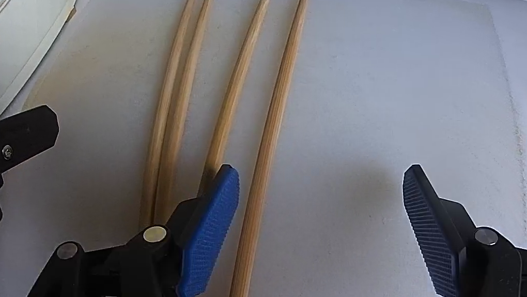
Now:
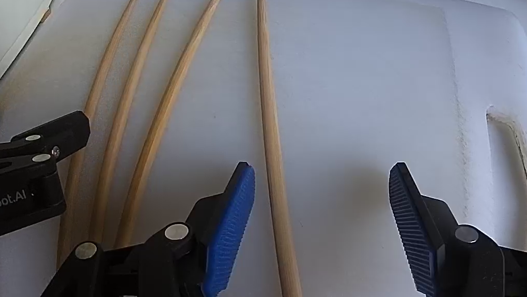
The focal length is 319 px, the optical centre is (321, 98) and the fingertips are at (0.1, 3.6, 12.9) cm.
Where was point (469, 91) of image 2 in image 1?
[519, 86]
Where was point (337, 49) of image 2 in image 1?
[390, 47]
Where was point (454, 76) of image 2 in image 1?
[505, 72]
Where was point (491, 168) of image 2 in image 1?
out of view
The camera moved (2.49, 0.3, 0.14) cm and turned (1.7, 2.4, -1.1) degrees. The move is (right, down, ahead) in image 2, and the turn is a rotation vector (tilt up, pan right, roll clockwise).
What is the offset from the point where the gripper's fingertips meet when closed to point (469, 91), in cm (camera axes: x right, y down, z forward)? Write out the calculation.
Same point in image 1: (519, 86)
Lens distortion: too large to triangulate
Depth ≈ 15.4 cm
Right of the camera ≈ 7.7 cm
Down from the camera ≈ -0.4 cm
From the fingertips = (right, down, depth) - fingertips = (7.7, -0.4, 15.4) - (0.1, 3.6, 12.9) = (7.6, -4.0, 2.5) cm
Between the fingers? no
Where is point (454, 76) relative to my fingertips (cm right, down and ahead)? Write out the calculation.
Same point in image 1: (505, 72)
Lens distortion: too large to triangulate
Depth ≈ 16.0 cm
Right of the camera ≈ 7.1 cm
Down from the camera ≈ -1.2 cm
From the fingertips = (right, down, depth) - fingertips = (7.1, -1.2, 16.0) - (0.1, 3.6, 12.9) = (7.0, -4.8, 3.1) cm
Between the fingers? no
